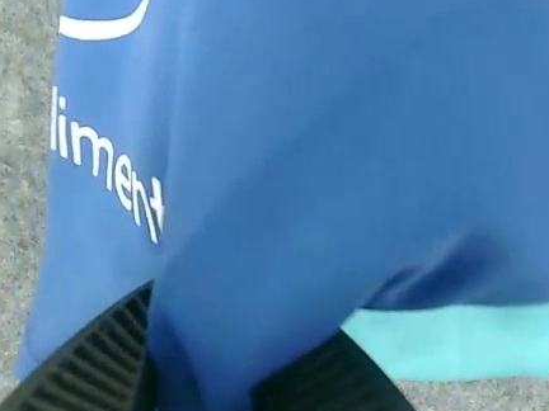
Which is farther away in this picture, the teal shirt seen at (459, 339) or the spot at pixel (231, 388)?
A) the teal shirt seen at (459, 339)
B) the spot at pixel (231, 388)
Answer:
A) the teal shirt seen at (459, 339)
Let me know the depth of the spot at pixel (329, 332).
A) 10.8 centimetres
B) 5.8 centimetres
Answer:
A) 10.8 centimetres
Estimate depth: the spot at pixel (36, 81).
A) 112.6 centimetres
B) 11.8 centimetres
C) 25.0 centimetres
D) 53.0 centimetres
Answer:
C) 25.0 centimetres
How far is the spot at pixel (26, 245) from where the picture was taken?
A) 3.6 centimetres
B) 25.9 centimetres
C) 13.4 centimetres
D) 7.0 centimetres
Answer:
B) 25.9 centimetres
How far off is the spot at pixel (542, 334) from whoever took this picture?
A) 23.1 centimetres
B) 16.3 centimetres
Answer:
A) 23.1 centimetres
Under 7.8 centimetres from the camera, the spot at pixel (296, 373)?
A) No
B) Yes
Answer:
A) No
